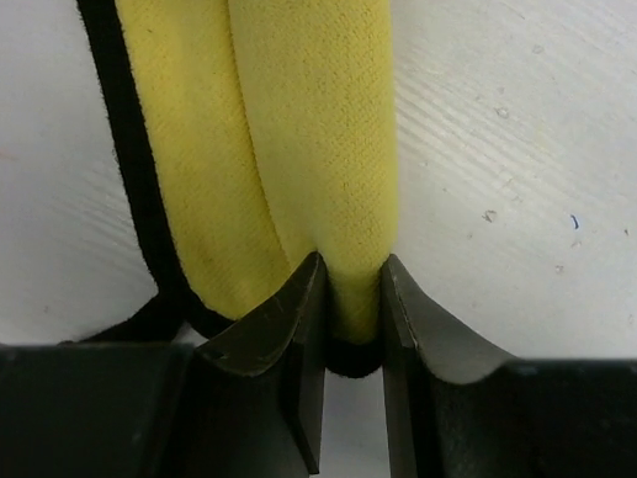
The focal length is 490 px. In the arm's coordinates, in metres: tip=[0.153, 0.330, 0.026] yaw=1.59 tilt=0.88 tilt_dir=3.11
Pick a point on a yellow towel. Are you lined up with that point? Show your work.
Yellow towel: pixel (254, 9)
Going straight down, the gripper lands at: (354, 266)
Error right in the image ≈ -0.028 m
Error up in the image ≈ 0.071 m
Image right, in the arm's axes = (cos(yaw), sin(yaw)) = (cos(1.59), sin(1.59)) = (-0.019, 1.000)
Image up, in the arm's axes = (-sin(yaw), cos(yaw)) = (-1.000, -0.019)
Move = error right * image right + error up * image up = -0.028 * (-0.019, 1.000) + 0.071 * (-1.000, -0.019) = (-0.070, -0.029) m
Goal = tip + move = (0.153, 0.330) + (-0.070, -0.029) = (0.083, 0.301) m
Length of the move = sqrt((-0.070)^2 + (-0.029)^2) = 0.076 m
Lined up (within 0.02 m)? 0.076 >= 0.02, so no
